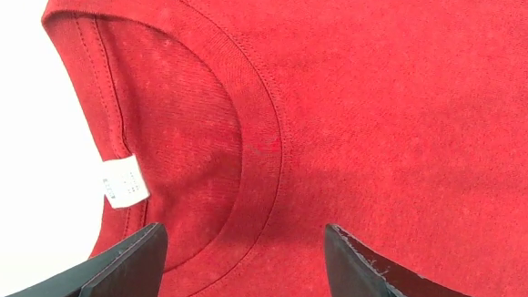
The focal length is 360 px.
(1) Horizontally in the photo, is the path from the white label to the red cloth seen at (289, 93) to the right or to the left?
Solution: Right
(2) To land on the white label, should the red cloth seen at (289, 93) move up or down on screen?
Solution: Down
